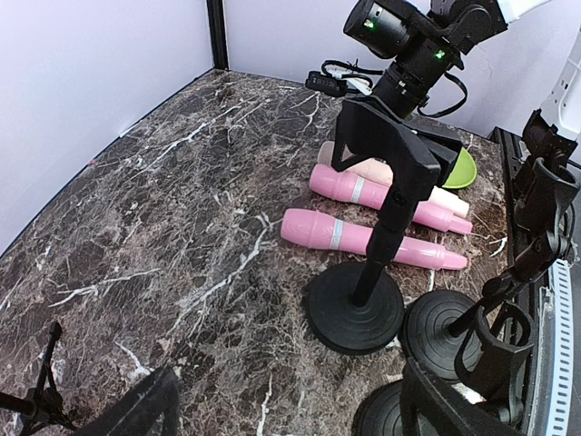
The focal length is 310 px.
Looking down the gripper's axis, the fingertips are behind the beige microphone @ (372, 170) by 351 millimeters.
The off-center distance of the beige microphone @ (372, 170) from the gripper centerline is 121 millimeters right.
